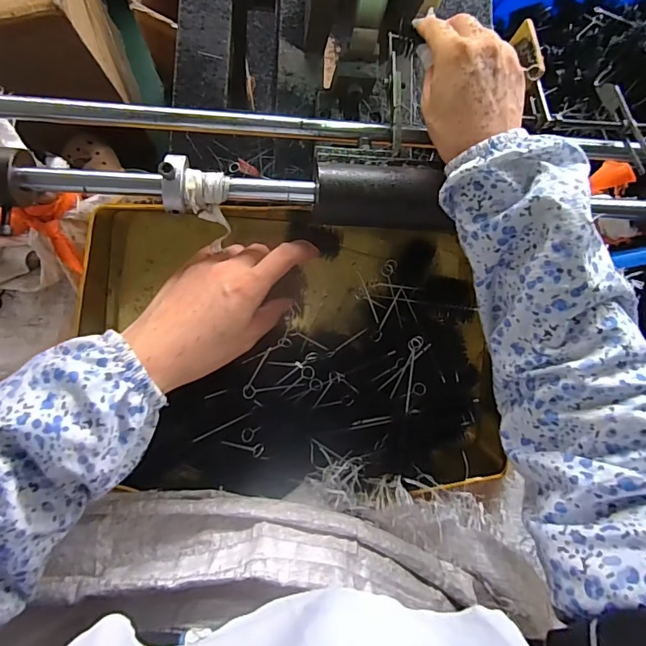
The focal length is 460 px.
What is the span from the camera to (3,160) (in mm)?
264

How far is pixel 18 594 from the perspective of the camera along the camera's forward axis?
27.3 centimetres

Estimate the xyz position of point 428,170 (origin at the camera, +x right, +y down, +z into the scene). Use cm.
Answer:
(7.4, -10.9, 31.0)

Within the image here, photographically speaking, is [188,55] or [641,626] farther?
[188,55]

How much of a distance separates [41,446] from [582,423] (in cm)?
27.9

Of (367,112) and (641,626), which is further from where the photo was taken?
(367,112)

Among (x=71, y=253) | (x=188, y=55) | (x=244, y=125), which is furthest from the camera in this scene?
(x=188, y=55)

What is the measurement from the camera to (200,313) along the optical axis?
283 mm

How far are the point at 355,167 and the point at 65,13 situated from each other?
44.8 centimetres

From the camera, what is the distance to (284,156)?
39.5cm

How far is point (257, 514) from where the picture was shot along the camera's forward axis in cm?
32.5

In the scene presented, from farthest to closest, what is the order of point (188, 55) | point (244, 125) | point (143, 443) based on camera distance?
1. point (188, 55)
2. point (244, 125)
3. point (143, 443)

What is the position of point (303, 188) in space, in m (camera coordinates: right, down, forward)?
(-0.014, -0.095, 0.305)

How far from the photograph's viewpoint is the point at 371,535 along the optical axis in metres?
0.335

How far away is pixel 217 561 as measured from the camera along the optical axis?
12.13 inches

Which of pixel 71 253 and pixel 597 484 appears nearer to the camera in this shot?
pixel 597 484

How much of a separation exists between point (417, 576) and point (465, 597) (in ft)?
0.123

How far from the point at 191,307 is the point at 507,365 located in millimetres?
196

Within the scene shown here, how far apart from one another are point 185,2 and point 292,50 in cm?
11.4

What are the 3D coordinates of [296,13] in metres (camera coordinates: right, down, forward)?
(-0.025, -0.290, 0.385)

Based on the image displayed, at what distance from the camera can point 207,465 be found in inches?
15.59

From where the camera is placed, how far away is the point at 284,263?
30.6cm

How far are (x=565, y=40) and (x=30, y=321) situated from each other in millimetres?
708
